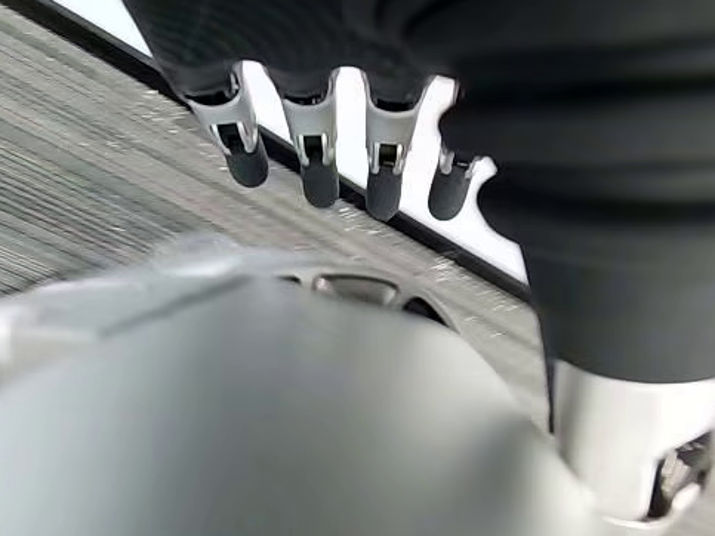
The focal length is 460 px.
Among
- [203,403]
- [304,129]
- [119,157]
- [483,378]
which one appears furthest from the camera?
[119,157]

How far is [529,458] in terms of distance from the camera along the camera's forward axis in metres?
0.119

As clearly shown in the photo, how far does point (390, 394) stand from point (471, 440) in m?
0.019

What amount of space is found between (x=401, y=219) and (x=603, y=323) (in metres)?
0.624

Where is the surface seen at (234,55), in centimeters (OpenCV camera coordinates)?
(-2.2, -3.7, 8.8)

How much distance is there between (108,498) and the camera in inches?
2.81

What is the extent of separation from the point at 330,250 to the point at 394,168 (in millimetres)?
505

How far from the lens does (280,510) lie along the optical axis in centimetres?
9.6

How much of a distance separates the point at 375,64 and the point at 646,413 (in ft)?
0.235

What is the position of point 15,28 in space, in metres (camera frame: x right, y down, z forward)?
(-0.383, -0.264, 0.555)

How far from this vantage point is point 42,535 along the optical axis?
0.270 ft

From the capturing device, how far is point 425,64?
68 mm

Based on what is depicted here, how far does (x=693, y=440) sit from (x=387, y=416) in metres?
0.053

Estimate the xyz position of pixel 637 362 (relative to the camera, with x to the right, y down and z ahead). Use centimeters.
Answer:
(4.3, 1.5, 7.2)

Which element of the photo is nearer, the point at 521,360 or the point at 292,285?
the point at 292,285

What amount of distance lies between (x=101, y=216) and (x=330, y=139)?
493 millimetres

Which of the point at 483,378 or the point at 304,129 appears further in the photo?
the point at 304,129

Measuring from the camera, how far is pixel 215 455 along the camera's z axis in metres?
0.081

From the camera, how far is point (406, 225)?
69.9 cm

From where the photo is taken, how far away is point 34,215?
0.526 meters

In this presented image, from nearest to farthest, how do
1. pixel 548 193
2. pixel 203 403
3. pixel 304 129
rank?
pixel 548 193, pixel 203 403, pixel 304 129

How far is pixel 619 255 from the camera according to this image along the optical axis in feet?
0.203

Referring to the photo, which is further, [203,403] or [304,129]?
[304,129]
